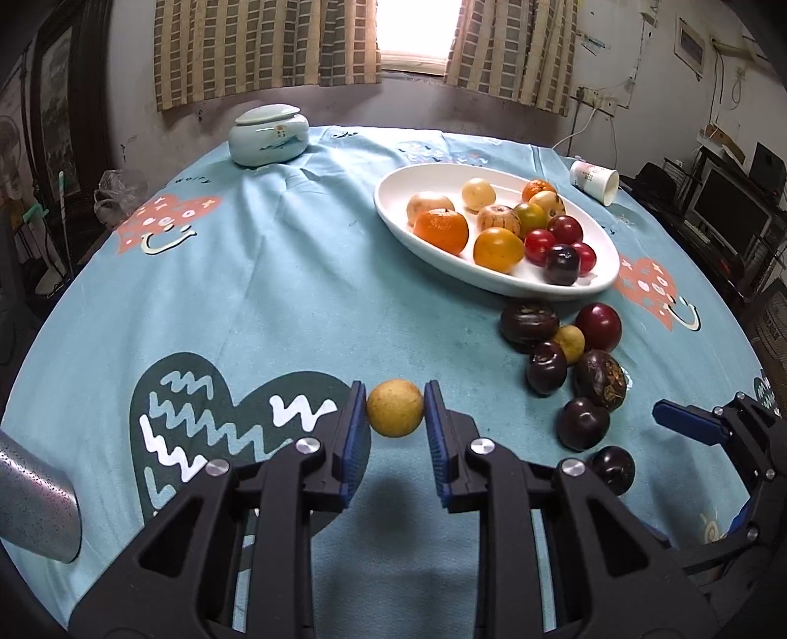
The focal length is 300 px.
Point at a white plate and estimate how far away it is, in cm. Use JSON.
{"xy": [400, 185], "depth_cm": 30.9}
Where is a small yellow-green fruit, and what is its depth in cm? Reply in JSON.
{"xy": [394, 404], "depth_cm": 11.4}
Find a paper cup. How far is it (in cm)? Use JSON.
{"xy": [594, 180], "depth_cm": 41.1}
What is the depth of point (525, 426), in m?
0.155
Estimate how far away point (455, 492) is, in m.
0.066
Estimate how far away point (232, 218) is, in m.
0.280
